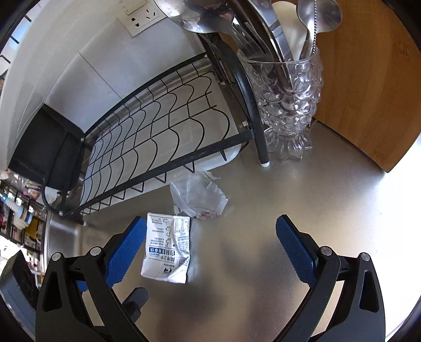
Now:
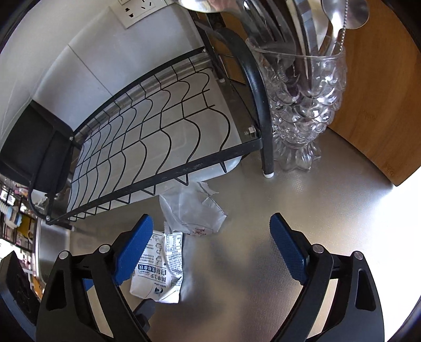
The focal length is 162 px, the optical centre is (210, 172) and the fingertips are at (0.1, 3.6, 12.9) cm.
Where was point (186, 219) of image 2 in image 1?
[193, 203]
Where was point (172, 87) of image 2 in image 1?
[178, 90]
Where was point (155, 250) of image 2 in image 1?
[165, 233]
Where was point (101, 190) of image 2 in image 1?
[115, 184]
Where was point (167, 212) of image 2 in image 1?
[176, 197]
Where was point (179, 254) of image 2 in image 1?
[187, 236]
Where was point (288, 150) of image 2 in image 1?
[281, 142]
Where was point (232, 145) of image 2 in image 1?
[229, 136]
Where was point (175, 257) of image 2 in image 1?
[183, 239]
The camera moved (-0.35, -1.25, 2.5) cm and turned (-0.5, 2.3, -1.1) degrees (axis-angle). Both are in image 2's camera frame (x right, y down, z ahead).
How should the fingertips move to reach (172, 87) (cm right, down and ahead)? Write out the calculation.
In image 1: (178, 90)
Lens distortion: too large to triangulate
Depth by eye ≈ 24.9 cm
Right of the camera ≈ -6.5 cm
Down from the camera ≈ -14.8 cm
From the fingertips = (right, down, depth) − fingertips = (-6.5, -14.8, 24.9) − (0.1, 3.6, 12.9) = (-6.6, -18.4, 12.0) cm
Between the fingers? no
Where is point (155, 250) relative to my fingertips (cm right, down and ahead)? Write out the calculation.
In image 1: (165, 233)
Lens distortion: too large to triangulate
Depth by eye ≈ 14.8 cm
Right of the camera ≈ -5.7 cm
Down from the camera ≈ 8.1 cm
From the fingertips = (right, down, depth) − fingertips = (-5.7, 8.1, 14.8) − (0.1, 3.6, 12.9) = (-5.8, 4.5, 1.9) cm
Between the fingers? no
